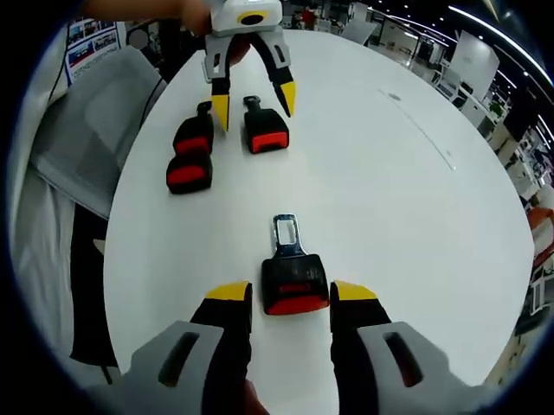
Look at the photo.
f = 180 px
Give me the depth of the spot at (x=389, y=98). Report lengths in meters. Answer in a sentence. The spot at (x=389, y=98) sits 0.343 m from the camera.
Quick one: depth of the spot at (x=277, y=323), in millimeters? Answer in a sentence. The camera is separated from the spot at (x=277, y=323) by 131 mm.
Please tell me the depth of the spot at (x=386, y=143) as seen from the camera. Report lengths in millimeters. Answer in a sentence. From where the picture was taken, the spot at (x=386, y=143) is about 255 mm away.
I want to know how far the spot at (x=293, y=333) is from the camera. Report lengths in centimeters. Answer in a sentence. The estimated depth of the spot at (x=293, y=333) from the camera is 12.7 cm.
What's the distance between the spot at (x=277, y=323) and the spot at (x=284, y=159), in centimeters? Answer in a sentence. Taking depth into account, the spot at (x=277, y=323) and the spot at (x=284, y=159) are 18.0 cm apart.
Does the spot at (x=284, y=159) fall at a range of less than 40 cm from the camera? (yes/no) Yes.
